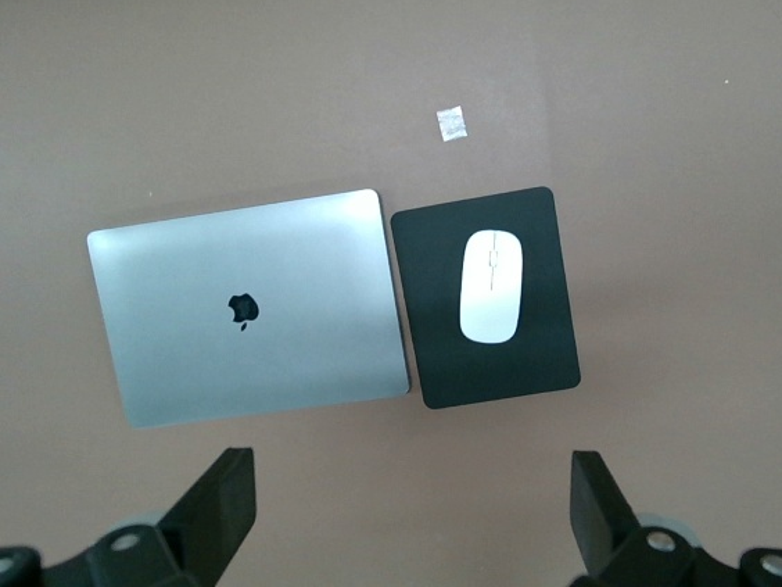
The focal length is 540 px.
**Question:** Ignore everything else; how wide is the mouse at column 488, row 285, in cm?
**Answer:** 6.1 cm

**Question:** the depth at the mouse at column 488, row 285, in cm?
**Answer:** 53.7 cm

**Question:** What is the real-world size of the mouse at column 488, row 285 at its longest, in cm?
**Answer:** 11.4 cm

